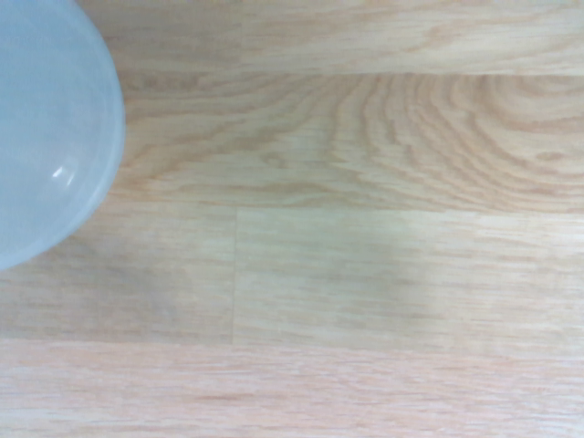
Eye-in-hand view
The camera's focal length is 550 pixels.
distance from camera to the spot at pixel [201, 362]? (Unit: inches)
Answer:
8.5
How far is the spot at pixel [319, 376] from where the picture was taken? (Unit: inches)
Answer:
8.3
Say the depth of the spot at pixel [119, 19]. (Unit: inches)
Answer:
8.6
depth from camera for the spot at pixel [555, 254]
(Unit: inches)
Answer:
8.2
